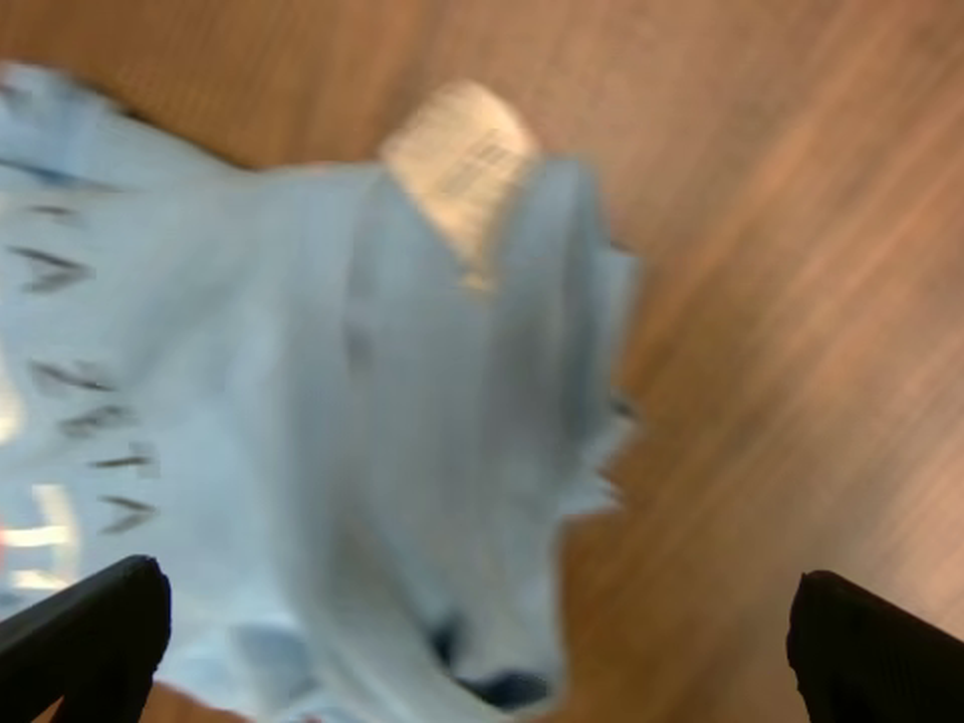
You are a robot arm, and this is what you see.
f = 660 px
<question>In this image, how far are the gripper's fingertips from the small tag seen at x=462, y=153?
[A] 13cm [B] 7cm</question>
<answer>A</answer>
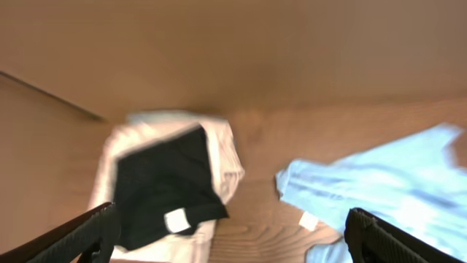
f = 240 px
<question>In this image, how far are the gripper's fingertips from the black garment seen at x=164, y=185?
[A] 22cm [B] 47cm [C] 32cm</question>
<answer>C</answer>
